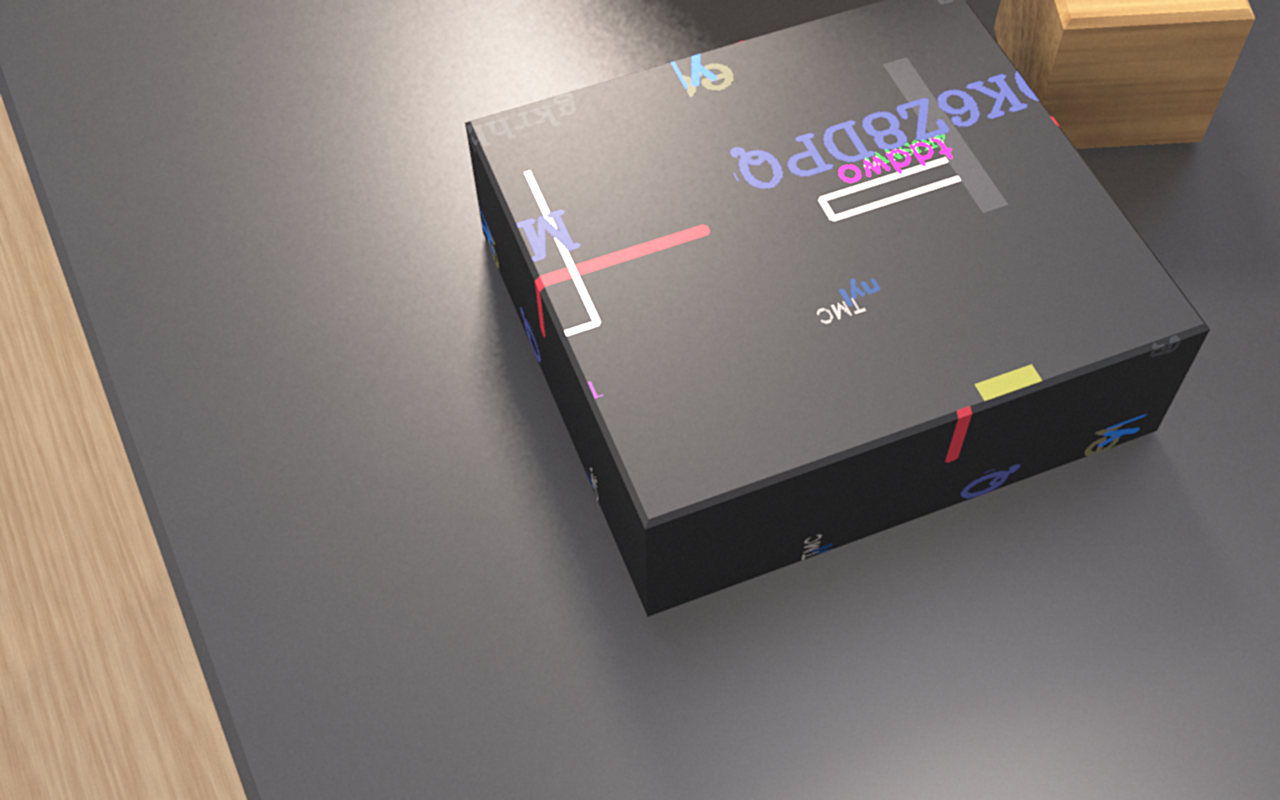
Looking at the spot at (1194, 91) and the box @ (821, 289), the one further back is the spot at (1194, 91).
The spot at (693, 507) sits 7.6 inches from the camera.
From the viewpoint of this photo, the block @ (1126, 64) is 9.6 inches away.
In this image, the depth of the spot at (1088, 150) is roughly 10.3 inches.
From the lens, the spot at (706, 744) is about 8.0 inches away.
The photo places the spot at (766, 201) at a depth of 8.7 inches.
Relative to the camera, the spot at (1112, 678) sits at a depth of 8.2 inches.
